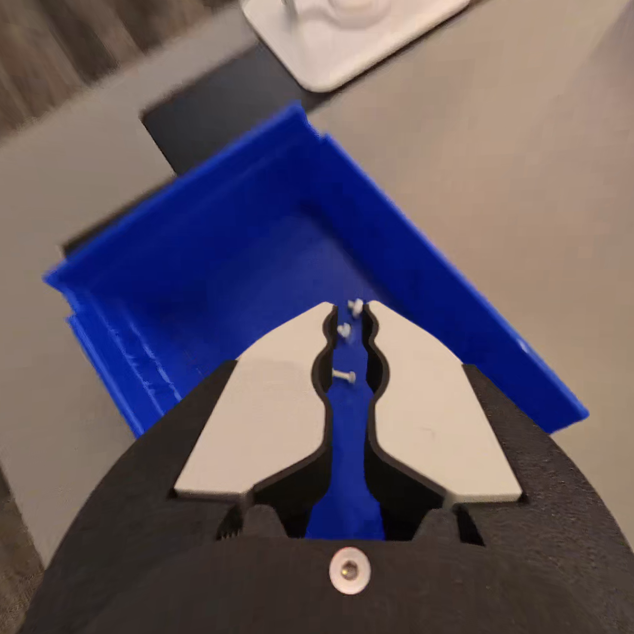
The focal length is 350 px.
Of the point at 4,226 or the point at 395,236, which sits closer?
the point at 395,236

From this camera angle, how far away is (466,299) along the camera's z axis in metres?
0.210

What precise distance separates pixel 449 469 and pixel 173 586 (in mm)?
49

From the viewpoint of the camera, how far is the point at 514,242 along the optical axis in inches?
12.05

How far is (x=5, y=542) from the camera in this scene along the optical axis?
1.084 metres

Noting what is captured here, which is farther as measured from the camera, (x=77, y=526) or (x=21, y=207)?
(x=21, y=207)

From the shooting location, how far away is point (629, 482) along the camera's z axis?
9.64 inches

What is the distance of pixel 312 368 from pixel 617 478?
31.0 cm

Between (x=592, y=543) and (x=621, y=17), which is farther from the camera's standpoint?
(x=621, y=17)

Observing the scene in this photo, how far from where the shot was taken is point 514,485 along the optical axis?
6.0 centimetres

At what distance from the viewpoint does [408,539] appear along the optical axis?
0.253m

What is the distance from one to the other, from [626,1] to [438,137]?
0.261 metres

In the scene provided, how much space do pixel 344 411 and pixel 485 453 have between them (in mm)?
235

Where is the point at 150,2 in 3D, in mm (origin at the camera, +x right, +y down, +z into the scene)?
(-639, -1245, 1505)

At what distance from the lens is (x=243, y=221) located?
12.41 inches

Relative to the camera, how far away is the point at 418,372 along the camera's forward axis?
90mm

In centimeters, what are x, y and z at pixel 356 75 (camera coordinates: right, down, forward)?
(4.7, -26.0, 38.0)
